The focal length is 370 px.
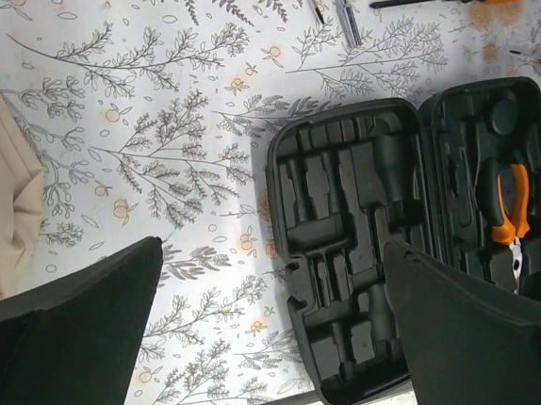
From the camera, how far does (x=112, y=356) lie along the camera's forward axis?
0.351 feet

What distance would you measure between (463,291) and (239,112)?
23.3 centimetres

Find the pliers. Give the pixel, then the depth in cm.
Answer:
(521, 205), 36.6 cm

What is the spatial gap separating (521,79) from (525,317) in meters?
0.357

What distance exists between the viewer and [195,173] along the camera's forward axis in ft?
0.933

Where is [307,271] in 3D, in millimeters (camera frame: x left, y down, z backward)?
(-29, 54, -288)

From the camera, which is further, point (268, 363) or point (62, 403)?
point (268, 363)

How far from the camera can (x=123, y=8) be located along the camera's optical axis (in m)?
0.256

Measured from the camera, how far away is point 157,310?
287 mm

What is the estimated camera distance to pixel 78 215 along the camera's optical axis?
26.2cm

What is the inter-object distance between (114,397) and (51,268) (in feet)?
0.613

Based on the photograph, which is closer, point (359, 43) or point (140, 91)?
point (140, 91)

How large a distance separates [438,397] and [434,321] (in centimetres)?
2.0

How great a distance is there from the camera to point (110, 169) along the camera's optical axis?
10.44 inches

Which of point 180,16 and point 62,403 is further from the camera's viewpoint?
point 180,16

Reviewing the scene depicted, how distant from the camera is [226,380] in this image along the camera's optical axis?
12.27 inches

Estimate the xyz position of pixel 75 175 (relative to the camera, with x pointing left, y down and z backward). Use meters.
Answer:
(0.137, -0.019, -0.259)

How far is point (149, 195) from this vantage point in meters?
0.276
